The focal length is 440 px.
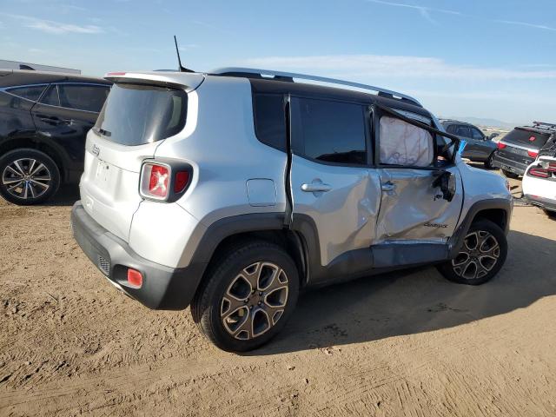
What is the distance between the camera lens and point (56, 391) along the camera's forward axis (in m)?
2.46

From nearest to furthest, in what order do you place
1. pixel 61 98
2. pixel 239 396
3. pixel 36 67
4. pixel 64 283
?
pixel 239 396, pixel 64 283, pixel 61 98, pixel 36 67

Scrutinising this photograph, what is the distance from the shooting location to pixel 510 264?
5.29 meters

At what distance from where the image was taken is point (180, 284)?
2.55m

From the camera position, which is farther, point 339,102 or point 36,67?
point 36,67

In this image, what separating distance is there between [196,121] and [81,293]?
1909 millimetres

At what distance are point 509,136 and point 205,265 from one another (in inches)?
512

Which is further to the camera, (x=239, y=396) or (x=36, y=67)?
(x=36, y=67)

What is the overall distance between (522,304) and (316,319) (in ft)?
6.88

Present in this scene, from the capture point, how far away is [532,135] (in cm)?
1243

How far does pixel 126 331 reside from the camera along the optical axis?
3127 mm

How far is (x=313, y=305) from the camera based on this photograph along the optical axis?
12.4 ft

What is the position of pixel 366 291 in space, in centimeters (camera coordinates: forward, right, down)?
(416, 83, 78)

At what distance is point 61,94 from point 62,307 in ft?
12.7

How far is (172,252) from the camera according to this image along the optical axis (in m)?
2.50

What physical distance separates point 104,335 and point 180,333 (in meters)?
0.51

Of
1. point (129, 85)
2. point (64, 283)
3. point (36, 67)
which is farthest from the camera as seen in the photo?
point (36, 67)

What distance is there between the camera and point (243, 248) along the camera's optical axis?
2789 millimetres

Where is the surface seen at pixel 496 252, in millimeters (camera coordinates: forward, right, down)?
(4547, 2240, 450)

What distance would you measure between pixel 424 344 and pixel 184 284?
6.13ft

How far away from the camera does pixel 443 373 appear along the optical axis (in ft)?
9.68

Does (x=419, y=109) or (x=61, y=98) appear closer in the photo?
(x=419, y=109)

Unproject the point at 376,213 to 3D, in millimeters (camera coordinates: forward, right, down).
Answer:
(3482, 774, 38)
